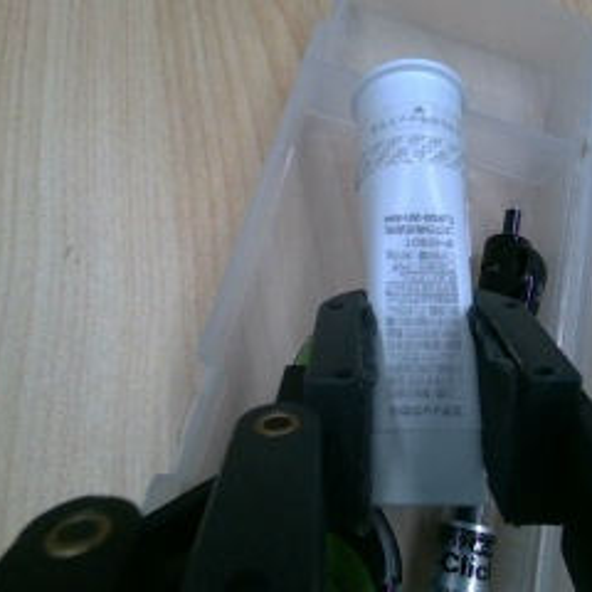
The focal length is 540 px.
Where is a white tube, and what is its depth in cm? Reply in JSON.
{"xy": [427, 474], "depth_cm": 7.5}
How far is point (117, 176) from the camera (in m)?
0.129
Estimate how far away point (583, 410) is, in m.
0.066
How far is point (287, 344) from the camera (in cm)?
12.4
